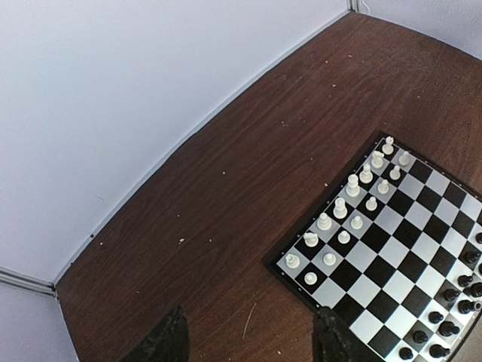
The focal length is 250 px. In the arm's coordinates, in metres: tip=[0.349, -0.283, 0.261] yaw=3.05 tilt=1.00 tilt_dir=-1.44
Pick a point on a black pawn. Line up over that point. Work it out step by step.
Black pawn: pixel (437, 351)
Spot straight below the gripper: (311, 321)
Offset right in the image ≈ 0.160 m
Offset up in the image ≈ -0.065 m
Image right, in the arm's axes = (cos(yaw), sin(yaw)) = (cos(3.05), sin(3.05)) = (-0.996, 0.091)
Image up, in the arm's axes = (-sin(yaw), cos(yaw)) = (-0.091, -0.996)
Move = offset right × image right + offset up × image up = 0.160 × (-0.996, 0.091) + (-0.065) × (-0.091, -0.996) = (-0.153, 0.079) m
Goal = tip + move = (0.349, -0.283) + (-0.153, 0.079) = (0.196, -0.204) m
Distance to move = √((-0.153)² + 0.079²) = 0.172 m
Lined up before moving (within 0.02 m)? 0.172 ≥ 0.02, so no
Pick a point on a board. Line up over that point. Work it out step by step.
Board: pixel (388, 278)
Spot straight below the gripper: (311, 321)
Offset right in the image ≈ 0.104 m
Offset up in the image ≈ 0.041 m
Image right, in the arm's axes = (cos(yaw), sin(yaw)) = (cos(3.05), sin(3.05)) = (-0.996, 0.091)
Image up, in the arm's axes = (-sin(yaw), cos(yaw)) = (-0.091, -0.996)
Move = offset right × image right + offset up × image up = 0.104 × (-0.996, 0.091) + 0.041 × (-0.091, -0.996) = (-0.107, -0.031) m
Goal = tip + move = (0.349, -0.283) + (-0.107, -0.031) = (0.242, -0.314) m
Distance to move = √((-0.107)² + (-0.031)²) = 0.111 m
Lined up before moving (within 0.02 m)? 0.111 ≥ 0.02, so no
